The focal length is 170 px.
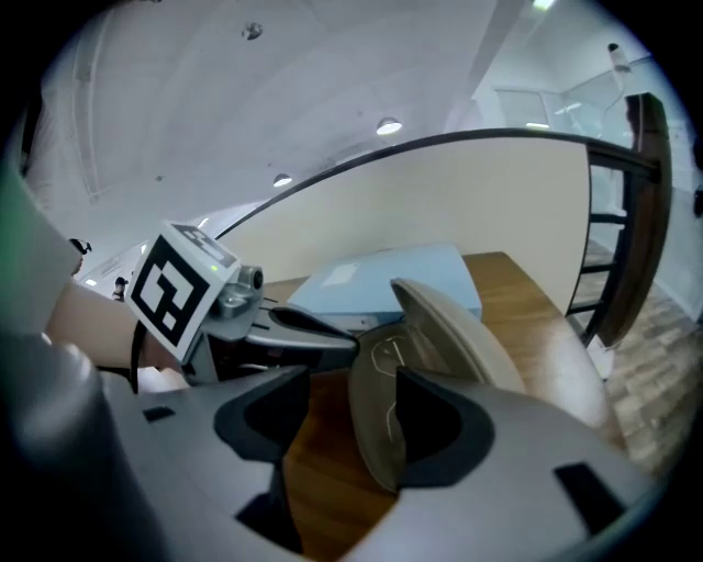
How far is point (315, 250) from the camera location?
495 millimetres

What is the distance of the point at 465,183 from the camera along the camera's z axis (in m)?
0.280

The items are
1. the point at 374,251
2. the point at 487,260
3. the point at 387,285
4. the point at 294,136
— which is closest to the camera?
the point at 387,285

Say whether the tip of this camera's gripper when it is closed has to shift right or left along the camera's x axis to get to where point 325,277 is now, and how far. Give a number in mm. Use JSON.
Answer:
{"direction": "left", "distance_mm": 52}

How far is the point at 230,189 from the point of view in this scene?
3996mm

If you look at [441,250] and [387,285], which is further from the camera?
[441,250]

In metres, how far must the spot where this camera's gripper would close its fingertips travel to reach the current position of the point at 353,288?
0.186

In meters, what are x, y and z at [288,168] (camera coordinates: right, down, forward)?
(-2.179, -3.937, 4.800)

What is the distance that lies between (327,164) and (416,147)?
6.646 m

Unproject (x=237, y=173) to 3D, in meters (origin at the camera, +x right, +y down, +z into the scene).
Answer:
(-3.482, -3.340, 3.913)

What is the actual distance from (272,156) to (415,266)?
573.7 centimetres

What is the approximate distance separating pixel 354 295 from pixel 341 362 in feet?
0.436

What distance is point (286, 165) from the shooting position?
4.619 metres

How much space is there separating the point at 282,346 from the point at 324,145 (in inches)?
239.08

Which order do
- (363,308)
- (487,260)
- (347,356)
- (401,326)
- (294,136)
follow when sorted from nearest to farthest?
(347,356) → (401,326) → (363,308) → (487,260) → (294,136)

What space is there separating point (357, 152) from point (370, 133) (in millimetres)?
1058

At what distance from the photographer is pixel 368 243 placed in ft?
1.404

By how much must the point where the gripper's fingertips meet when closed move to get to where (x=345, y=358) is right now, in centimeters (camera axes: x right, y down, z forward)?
(0.1, 1.6, 3.8)

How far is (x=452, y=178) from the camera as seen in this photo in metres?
0.285

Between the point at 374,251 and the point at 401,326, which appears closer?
the point at 401,326

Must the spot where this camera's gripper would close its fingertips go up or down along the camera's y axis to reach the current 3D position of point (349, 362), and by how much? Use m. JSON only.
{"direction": "down", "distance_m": 0.023}

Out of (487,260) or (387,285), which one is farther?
(487,260)

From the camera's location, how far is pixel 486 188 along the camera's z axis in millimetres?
266

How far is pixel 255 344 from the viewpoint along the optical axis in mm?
104

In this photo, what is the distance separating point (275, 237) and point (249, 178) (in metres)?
5.746

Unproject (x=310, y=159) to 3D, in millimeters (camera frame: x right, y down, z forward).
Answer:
(-1427, -4234, 4807)

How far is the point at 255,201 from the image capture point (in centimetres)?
482.5
